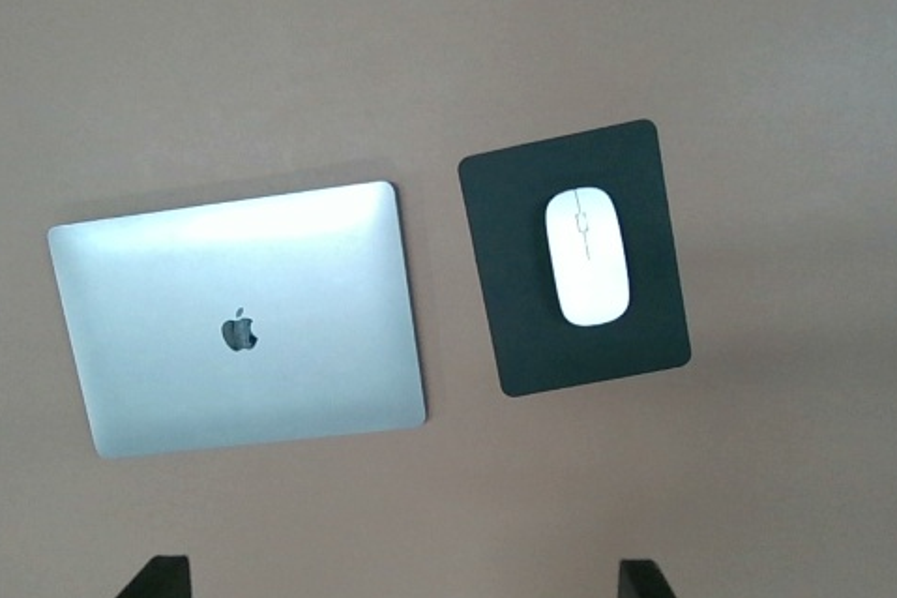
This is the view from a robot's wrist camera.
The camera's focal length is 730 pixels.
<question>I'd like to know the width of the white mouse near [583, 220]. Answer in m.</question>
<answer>0.06</answer>
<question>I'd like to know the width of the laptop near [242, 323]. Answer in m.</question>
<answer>0.21</answer>
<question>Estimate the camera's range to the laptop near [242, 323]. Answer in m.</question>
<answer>0.63</answer>
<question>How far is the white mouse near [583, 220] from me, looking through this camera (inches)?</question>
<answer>23</answer>
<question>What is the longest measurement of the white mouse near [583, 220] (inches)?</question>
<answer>4</answer>
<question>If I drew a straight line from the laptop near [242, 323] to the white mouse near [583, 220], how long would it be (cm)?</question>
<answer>30</answer>
